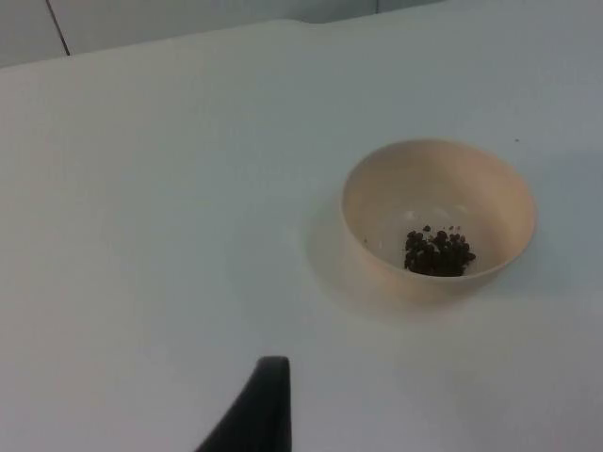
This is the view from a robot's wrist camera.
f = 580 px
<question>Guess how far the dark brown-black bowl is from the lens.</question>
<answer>I can't tell, because I don't see any dark brown-black bowl.</answer>
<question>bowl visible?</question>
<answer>Yes.</answer>
